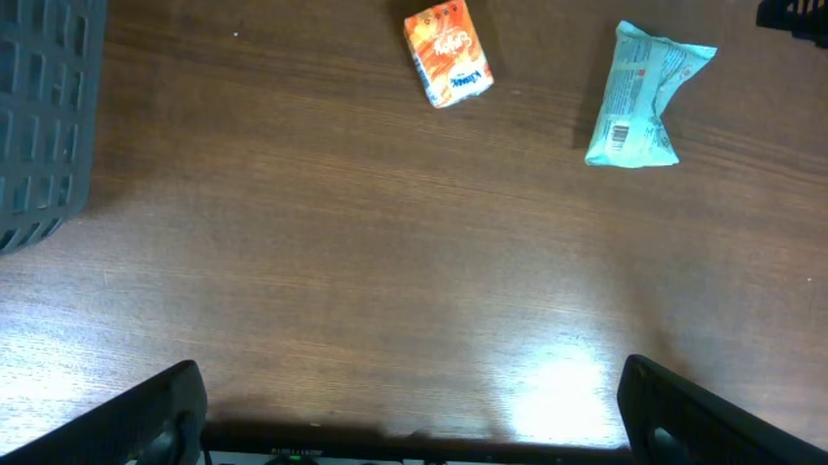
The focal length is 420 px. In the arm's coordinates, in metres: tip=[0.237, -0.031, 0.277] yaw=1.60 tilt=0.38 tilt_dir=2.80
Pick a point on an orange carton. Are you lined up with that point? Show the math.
Orange carton: pixel (444, 43)
Where the gripper would land: (366, 238)
Offset right in the image ≈ 0.061 m
Offset up in the image ≈ 0.163 m
Image right, in the arm's axes = (cos(yaw), sin(yaw)) = (cos(1.60), sin(1.60)) = (-0.029, 1.000)
Image up, in the arm's axes = (-sin(yaw), cos(yaw)) = (-1.000, -0.029)
Move = offset right × image right + offset up × image up = 0.061 × (-0.029, 1.000) + 0.163 × (-1.000, -0.029) = (-0.165, 0.056) m
New position = tip + move = (0.237, -0.031) + (-0.165, 0.056) = (0.072, 0.025) m
Distance to move = √((-0.165)² + 0.056²) = 0.174 m
Lined up (within 0.02 m)? 0.174 ≥ 0.02, so no
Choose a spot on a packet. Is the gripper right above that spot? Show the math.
Packet: pixel (656, 63)
Where the gripper would land: (366, 238)
Offset right in the image ≈ 0.250 m
Offset up in the image ≈ 0.158 m
Image right, in the arm's axes = (cos(yaw), sin(yaw)) = (cos(1.60), sin(1.60)) = (-0.029, 1.000)
Image up, in the arm's axes = (-sin(yaw), cos(yaw)) = (-1.000, -0.029)
Move = offset right × image right + offset up × image up = 0.250 × (-0.029, 1.000) + 0.158 × (-1.000, -0.029) = (-0.165, 0.245) m
New position = tip + move = (0.237, -0.031) + (-0.165, 0.245) = (0.072, 0.214) m
Distance to move = √((-0.165)² + 0.245²) = 0.295 m
Lined up (within 0.02 m)? 0.295 ≥ 0.02, so no
